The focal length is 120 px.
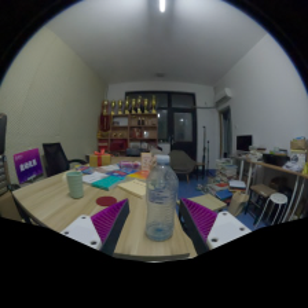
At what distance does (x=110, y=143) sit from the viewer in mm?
3455

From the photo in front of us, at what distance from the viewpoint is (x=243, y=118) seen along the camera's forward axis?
2.119 m

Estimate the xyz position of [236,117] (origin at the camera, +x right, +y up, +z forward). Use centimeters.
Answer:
(210.7, 91.4, 243.0)

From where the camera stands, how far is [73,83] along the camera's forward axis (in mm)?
1836

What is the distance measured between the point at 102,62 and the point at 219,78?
347.1 cm

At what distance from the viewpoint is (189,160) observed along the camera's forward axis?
301.7 centimetres

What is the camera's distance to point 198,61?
7.103 feet

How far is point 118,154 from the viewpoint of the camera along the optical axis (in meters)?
3.498

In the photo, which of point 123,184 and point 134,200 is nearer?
point 134,200

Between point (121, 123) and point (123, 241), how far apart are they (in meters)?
3.627

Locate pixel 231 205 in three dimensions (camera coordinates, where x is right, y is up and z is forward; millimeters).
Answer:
(1107, -752, 1338)

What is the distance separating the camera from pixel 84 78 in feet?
7.213

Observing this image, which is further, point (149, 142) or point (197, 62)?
point (149, 142)

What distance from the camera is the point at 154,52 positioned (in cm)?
201.3

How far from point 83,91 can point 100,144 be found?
5.693 feet

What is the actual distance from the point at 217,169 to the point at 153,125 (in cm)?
214.0

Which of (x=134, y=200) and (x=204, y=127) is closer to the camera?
(x=134, y=200)
